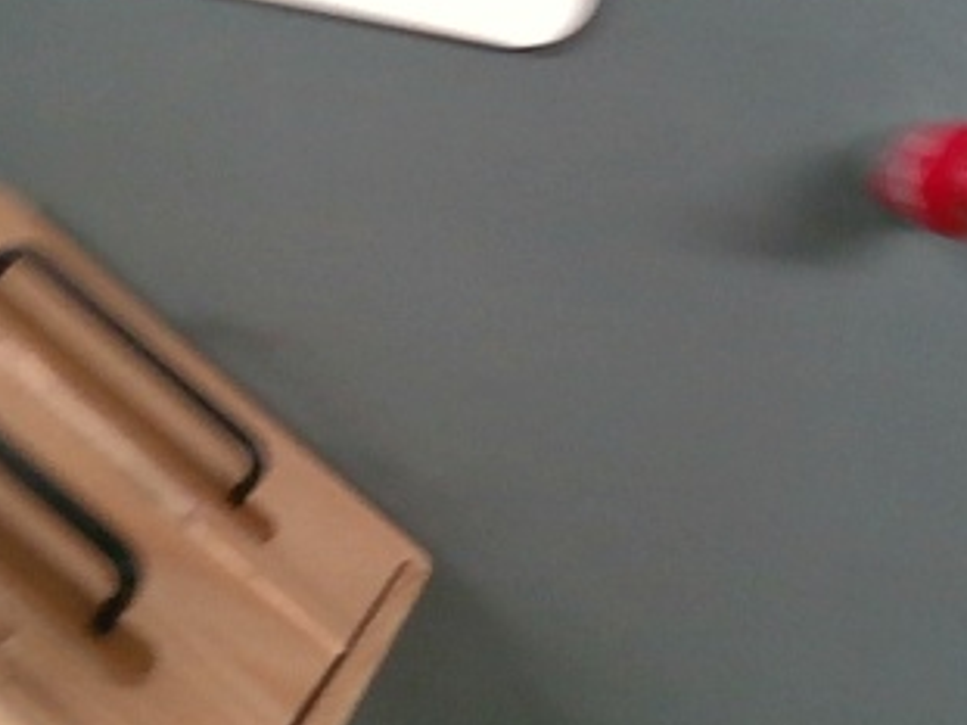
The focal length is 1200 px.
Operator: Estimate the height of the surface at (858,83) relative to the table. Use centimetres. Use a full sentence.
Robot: The surface at (858,83) is 0.0 centimeters above the table.
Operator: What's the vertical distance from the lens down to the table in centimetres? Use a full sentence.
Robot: The camera is 66.5 centimeters above the table.
